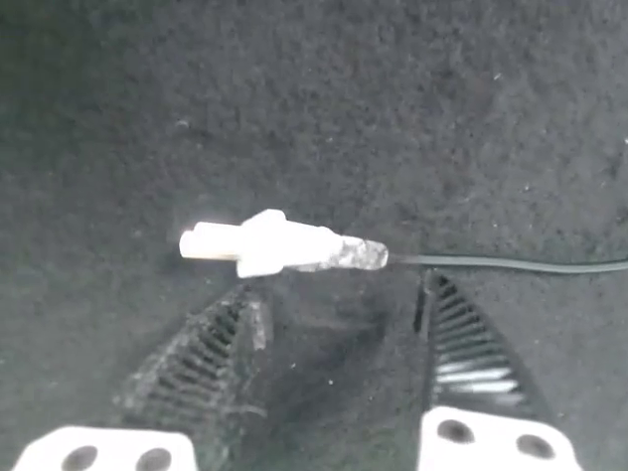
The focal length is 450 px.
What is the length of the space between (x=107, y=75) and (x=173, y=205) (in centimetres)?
3.4

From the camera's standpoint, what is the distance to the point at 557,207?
0.146m

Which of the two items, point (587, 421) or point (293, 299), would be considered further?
point (587, 421)

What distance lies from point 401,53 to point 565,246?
0.282 feet

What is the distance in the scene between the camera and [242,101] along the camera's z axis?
113 mm

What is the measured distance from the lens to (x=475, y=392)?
0.087 meters

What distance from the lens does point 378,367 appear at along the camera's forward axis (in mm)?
146

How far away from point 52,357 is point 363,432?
0.097 metres

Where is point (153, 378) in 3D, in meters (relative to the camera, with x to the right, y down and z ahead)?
(-0.031, 0.028, 0.088)

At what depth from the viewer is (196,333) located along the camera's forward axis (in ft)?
0.328

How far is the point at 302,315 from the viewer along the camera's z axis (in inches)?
5.27

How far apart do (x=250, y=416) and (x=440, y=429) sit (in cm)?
7.7

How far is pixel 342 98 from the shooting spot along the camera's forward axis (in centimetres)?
11.9

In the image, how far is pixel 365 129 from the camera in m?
0.123

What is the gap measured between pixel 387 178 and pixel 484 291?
0.173 feet

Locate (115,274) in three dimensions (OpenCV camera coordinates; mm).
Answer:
(-51, 10, 117)

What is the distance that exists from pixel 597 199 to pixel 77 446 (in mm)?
159

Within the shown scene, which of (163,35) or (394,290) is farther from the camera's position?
(394,290)

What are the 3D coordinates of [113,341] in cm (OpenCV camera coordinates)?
(-5.4, 2.8, 12.1)

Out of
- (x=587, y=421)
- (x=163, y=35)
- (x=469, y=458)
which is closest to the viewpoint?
(x=469, y=458)

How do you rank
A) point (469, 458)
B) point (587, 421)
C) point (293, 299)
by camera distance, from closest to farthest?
point (469, 458), point (293, 299), point (587, 421)

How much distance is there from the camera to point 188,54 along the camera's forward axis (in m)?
0.107
